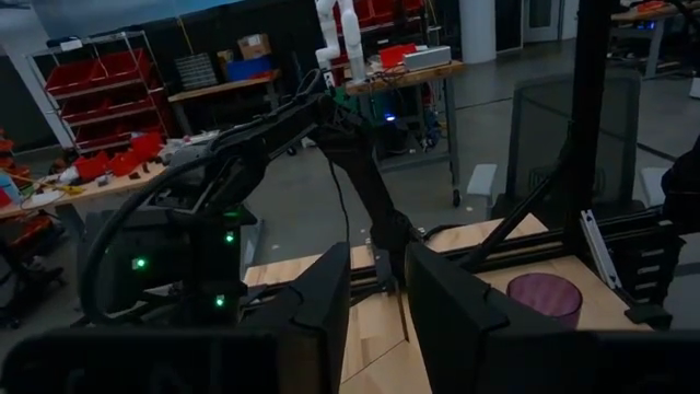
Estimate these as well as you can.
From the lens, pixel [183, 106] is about 4.59 m away.
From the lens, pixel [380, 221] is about 0.66 m away.
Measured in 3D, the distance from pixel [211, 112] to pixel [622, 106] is 4.45 m.
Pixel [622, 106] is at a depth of 1.40 m.
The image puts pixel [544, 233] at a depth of 0.81 m.
